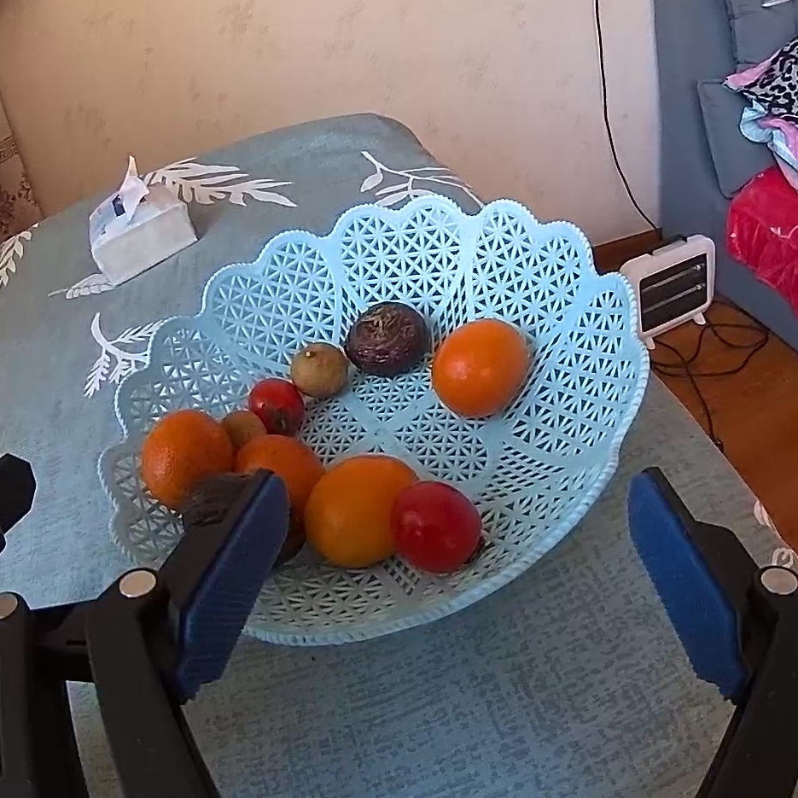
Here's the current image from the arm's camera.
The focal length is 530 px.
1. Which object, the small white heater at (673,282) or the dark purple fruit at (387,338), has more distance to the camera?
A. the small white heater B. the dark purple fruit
A
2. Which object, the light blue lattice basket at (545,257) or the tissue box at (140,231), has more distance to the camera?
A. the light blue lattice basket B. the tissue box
B
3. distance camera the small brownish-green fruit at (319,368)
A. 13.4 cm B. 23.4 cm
B
